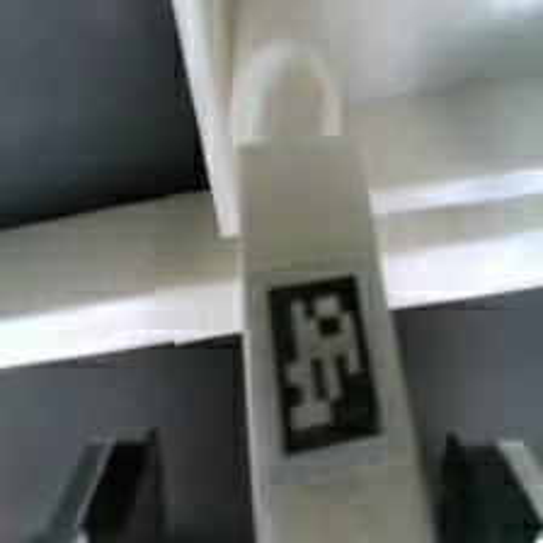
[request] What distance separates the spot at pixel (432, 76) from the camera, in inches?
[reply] Somewhere near 5.5 in.
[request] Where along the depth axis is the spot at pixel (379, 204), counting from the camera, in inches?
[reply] It's roughly 5.2 in from the lens.
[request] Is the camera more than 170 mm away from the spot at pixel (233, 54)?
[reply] No
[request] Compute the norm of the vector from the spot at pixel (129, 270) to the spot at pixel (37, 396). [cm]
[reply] That's roughly 14.8 cm.
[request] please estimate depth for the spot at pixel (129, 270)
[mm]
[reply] Maybe 157 mm.
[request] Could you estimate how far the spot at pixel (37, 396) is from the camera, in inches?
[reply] I'd estimate 10.1 in.
